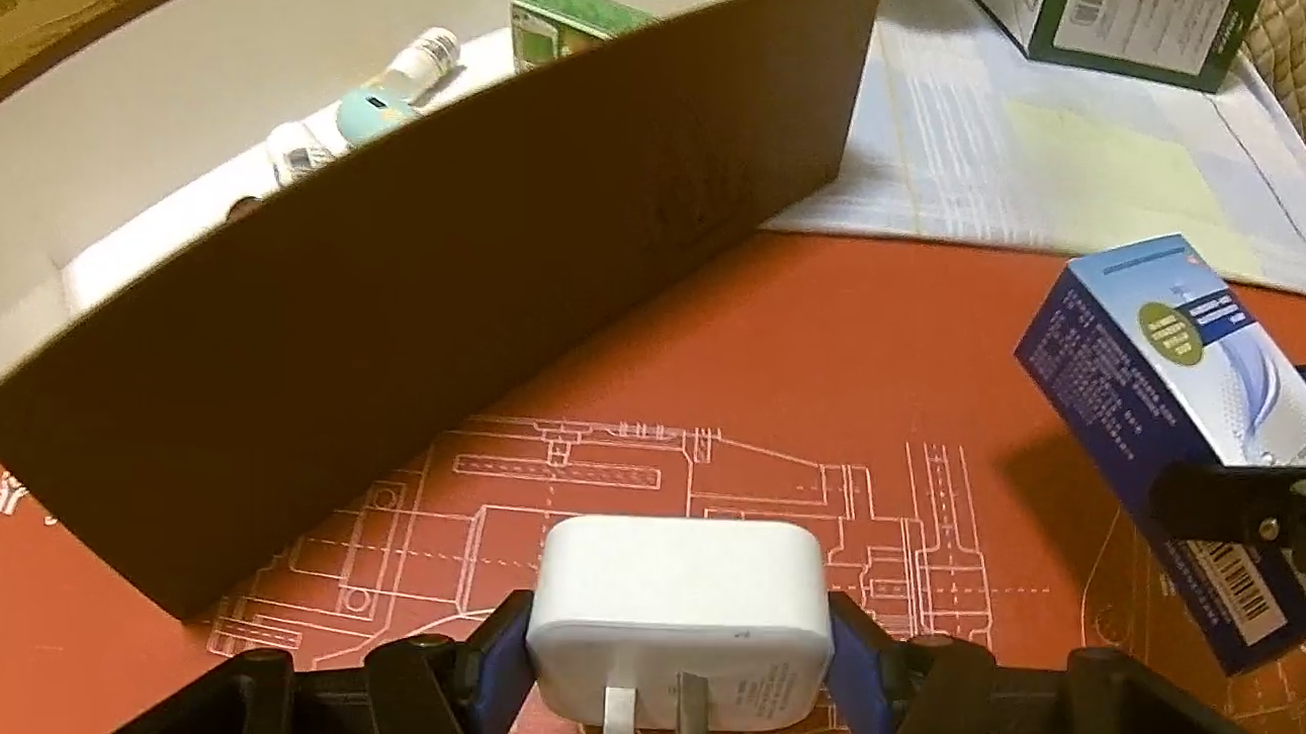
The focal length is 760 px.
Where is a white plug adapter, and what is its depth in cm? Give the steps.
Location: (678, 606)
Edges: (531, 656), (830, 626)
Size in pixels = √((830 - 531)² + (656 - 626)²) = 301 px
Actual size ≈ 5.3 cm
Depth = focal length × actual size / size in pixels = 760 × 5.3 / 301 = 13.4 cm
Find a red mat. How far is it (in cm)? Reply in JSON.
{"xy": [800, 388], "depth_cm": 27.6}
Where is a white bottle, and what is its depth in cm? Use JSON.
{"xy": [420, 65], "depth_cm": 36.1}
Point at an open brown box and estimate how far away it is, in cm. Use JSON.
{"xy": [455, 287], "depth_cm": 21.3}
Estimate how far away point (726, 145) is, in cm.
26.5
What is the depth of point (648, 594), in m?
0.127
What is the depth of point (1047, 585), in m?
0.231
